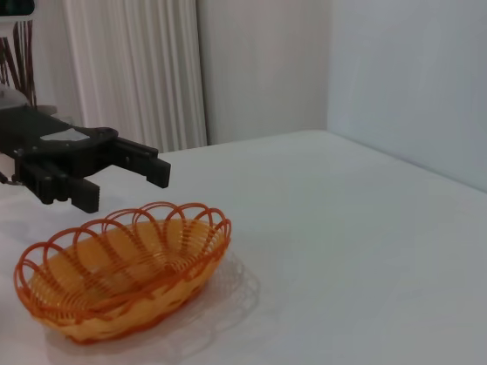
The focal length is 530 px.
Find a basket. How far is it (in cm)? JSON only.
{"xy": [109, 285], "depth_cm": 44.6}
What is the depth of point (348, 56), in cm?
81.9
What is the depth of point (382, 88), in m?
0.75
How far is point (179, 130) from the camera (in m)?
1.69
